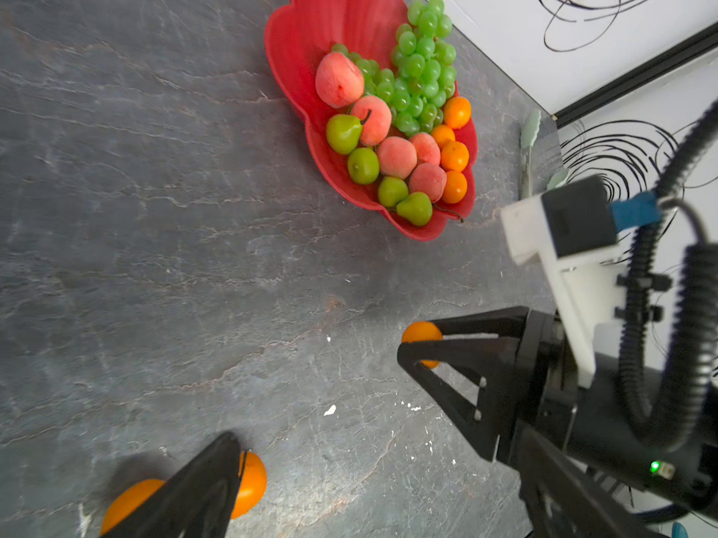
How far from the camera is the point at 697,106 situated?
1.785ft

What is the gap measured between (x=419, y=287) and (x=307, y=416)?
0.170 meters

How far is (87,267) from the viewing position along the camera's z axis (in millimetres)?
183

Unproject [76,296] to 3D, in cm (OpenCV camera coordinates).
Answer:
(-15.5, 1.4, 17.8)

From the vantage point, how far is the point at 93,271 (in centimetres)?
18.4

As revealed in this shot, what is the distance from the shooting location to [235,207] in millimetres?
236

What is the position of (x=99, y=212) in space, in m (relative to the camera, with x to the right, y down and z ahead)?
(-0.152, -0.031, 0.191)

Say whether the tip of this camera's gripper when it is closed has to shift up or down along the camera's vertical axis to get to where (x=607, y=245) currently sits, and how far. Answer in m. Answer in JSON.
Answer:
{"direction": "up", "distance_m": 0.061}

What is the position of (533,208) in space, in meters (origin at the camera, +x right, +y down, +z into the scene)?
(0.087, -0.028, 0.143)

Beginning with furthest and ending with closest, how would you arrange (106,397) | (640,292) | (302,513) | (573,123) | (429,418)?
(573,123), (429,418), (302,513), (106,397), (640,292)

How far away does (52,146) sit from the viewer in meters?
0.185

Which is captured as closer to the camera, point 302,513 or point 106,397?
point 106,397

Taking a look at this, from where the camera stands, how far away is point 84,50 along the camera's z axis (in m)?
0.201

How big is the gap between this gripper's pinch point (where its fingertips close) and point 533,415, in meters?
0.096

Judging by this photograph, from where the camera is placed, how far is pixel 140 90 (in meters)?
0.215

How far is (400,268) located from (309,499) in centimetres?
20.4

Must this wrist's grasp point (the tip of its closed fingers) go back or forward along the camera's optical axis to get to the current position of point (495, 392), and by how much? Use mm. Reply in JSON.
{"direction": "forward", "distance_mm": 57}

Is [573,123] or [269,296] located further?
[573,123]

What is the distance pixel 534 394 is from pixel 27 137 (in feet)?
0.983

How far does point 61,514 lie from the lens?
0.160 m

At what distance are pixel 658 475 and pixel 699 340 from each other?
84mm

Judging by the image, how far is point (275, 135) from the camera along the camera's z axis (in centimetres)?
26.6

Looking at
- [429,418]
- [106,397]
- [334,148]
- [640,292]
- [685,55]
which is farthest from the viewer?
[685,55]

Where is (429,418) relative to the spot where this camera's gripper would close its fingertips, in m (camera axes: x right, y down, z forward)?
(0.067, 0.094, 0.213)

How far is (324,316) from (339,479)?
0.122 metres

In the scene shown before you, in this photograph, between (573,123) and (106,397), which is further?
(573,123)

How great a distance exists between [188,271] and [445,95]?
30.6 cm
